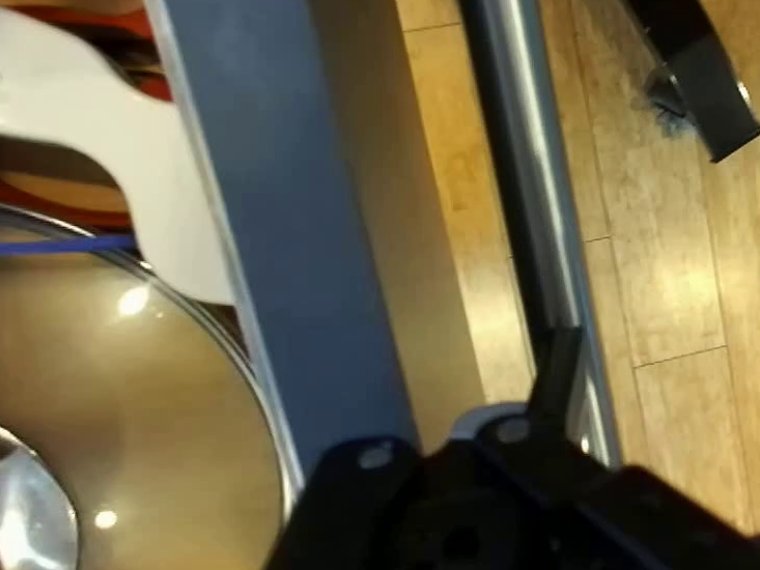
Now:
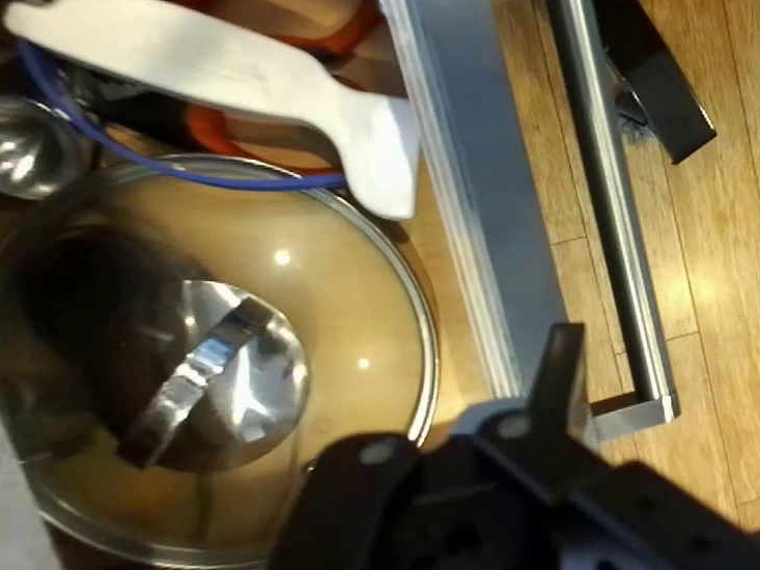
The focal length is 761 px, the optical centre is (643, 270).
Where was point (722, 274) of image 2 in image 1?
[756, 284]
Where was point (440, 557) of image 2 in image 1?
on the gripper
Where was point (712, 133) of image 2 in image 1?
[759, 128]
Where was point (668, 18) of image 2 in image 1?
out of view
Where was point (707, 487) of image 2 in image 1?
[727, 513]
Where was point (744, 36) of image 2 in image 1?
out of view
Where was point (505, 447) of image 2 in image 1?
on the gripper
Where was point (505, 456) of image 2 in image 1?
on the gripper
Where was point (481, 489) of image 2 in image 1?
on the gripper
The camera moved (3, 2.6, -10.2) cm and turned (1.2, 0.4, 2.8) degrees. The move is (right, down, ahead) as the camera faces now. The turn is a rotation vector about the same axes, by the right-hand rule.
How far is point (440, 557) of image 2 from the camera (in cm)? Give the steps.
In image 1: it moves with the camera, so can't triangulate
Estimated depth ≈ 11.4 cm
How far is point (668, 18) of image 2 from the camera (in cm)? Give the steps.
In image 1: out of view, so can't triangulate
Estimated depth ≈ 109.9 cm
